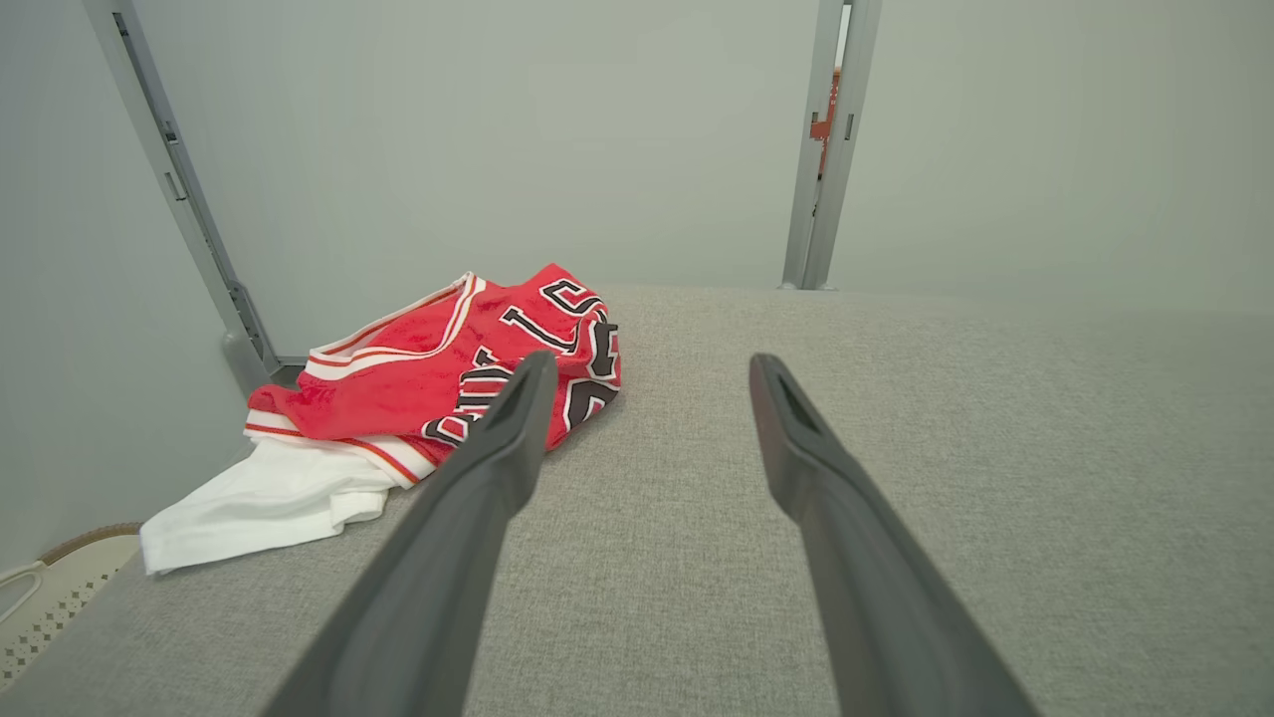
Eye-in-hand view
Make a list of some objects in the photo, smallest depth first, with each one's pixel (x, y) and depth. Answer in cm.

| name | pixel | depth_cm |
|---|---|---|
| white cloth | [283, 494] | 24.8 |
| red jersey | [400, 392] | 28.9 |

